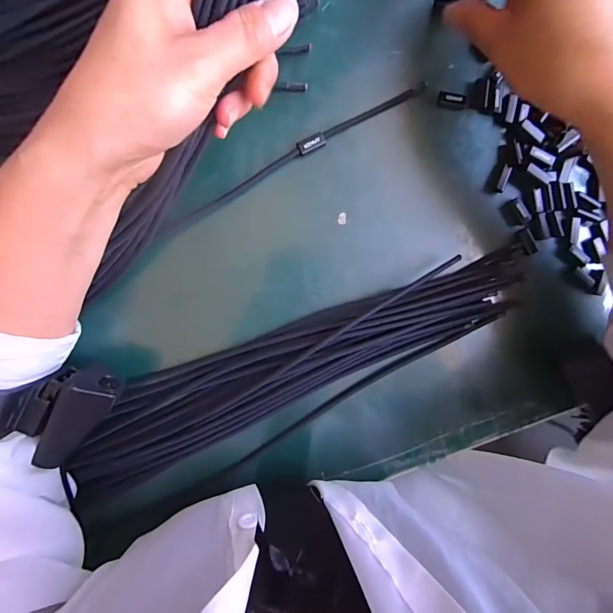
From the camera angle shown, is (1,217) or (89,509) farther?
(89,509)

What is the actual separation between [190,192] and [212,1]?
113 millimetres

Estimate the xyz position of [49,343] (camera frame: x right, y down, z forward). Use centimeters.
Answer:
(-14.4, 2.1, 20.7)

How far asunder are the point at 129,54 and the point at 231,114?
2.16 inches

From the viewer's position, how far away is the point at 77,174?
0.16 meters

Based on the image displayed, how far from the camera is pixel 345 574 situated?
194mm

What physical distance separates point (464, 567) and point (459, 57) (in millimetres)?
318

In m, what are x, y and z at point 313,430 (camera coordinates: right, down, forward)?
(0.006, 0.117, 0.348)

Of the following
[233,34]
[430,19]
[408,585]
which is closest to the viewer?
[233,34]

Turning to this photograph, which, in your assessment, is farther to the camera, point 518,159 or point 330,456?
point 330,456

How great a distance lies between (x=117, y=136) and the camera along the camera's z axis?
152 mm

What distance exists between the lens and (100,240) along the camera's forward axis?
205 mm

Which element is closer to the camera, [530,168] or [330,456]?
[530,168]

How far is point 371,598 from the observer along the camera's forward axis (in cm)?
18.0

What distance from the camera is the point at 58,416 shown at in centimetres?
21.8

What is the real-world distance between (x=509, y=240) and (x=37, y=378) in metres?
0.33

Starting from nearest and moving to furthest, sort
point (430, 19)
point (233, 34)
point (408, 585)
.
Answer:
point (233, 34) < point (408, 585) < point (430, 19)

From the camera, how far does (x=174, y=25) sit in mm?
157

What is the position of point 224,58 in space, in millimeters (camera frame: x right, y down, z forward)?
(-36, -108, 159)

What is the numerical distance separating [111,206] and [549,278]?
0.31 m

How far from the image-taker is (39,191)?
0.531 ft

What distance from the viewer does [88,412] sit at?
0.22 metres

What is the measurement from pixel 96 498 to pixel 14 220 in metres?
0.21
